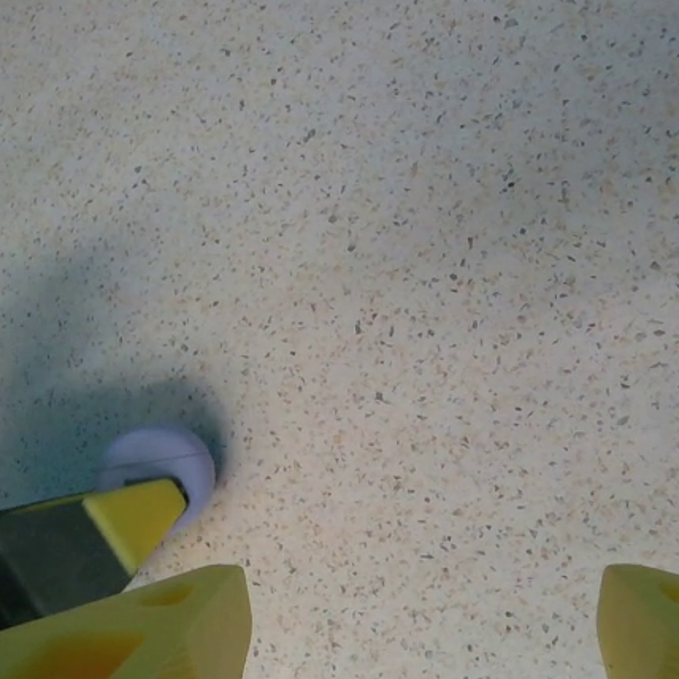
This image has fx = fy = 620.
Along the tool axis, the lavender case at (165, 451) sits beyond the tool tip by 16.2 cm.
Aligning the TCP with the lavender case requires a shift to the left.
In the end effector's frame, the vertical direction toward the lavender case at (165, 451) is down.
